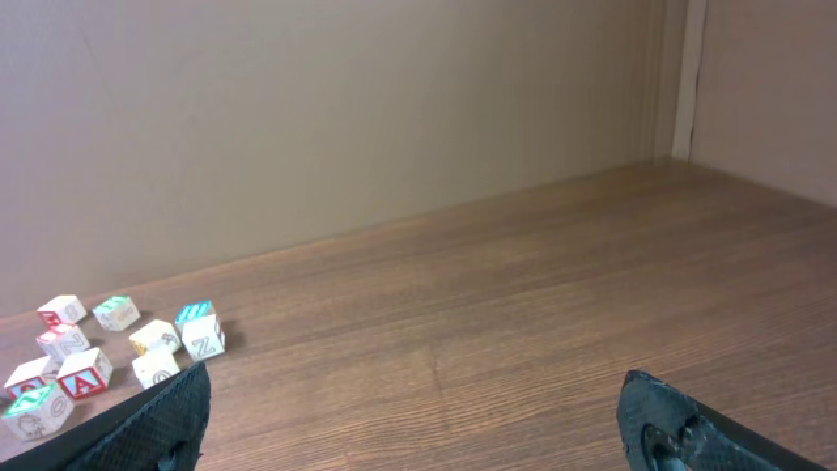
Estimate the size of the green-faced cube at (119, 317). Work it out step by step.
Physical size ≈ 4.0 cm
Endpoints: (107, 299), (126, 328)
Size in the image = √((126 - 107)² + (328 - 299)²) = 35 px
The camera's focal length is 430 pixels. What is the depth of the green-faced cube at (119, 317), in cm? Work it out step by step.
Distance from the camera = focal length × physical size / size in the image = 430 × 4.0 / 35 = 49.1 cm
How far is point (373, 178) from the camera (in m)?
0.617
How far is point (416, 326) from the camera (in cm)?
41.0
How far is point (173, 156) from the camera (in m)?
0.547
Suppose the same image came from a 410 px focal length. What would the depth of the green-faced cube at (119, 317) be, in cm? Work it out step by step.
Distance from the camera = focal length × physical size / size in the image = 410 × 4.0 / 35 = 46.9 cm
